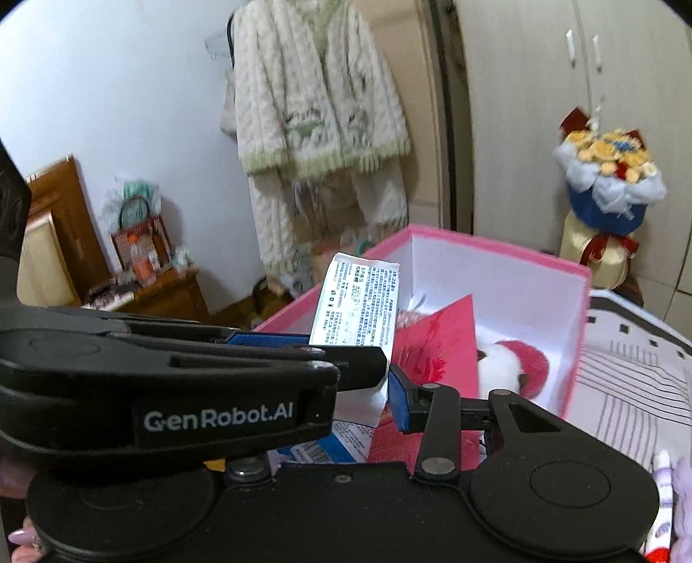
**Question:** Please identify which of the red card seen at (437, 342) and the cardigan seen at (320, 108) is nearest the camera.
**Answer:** the red card

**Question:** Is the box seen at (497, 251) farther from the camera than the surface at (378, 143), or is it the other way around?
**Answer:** the surface at (378, 143)

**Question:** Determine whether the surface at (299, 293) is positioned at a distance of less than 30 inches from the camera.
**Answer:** no

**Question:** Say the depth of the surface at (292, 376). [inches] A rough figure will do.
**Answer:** roughly 3 inches

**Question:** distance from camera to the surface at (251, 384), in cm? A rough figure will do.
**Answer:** roughly 6 centimetres

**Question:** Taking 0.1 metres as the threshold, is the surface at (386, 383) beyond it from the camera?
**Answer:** yes

